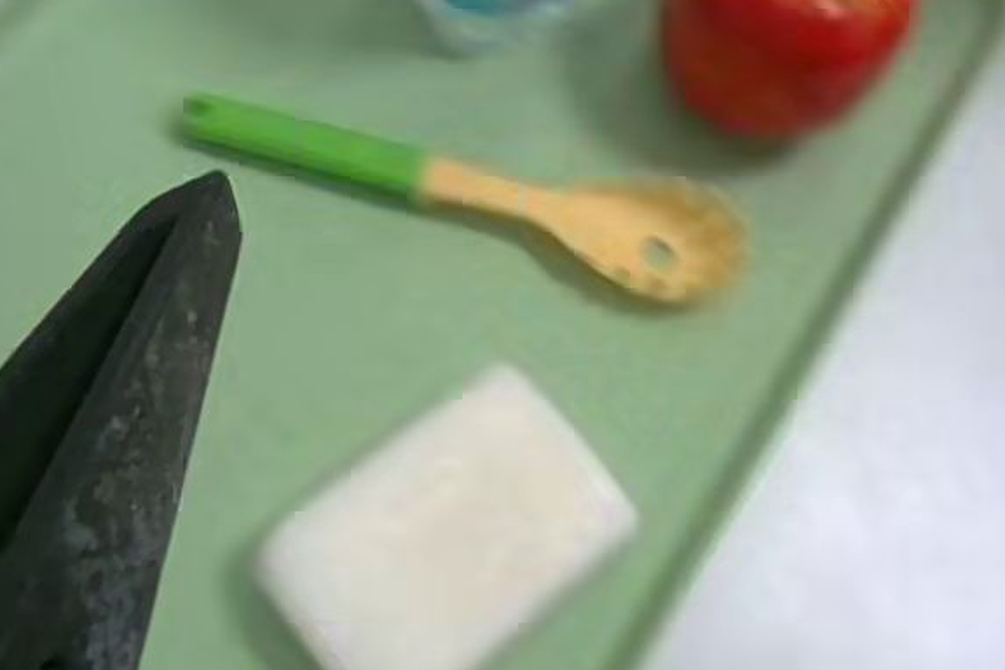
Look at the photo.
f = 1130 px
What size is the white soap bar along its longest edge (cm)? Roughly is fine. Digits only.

8

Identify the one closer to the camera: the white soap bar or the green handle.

white soap bar

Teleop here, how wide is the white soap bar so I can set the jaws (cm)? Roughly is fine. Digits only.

6

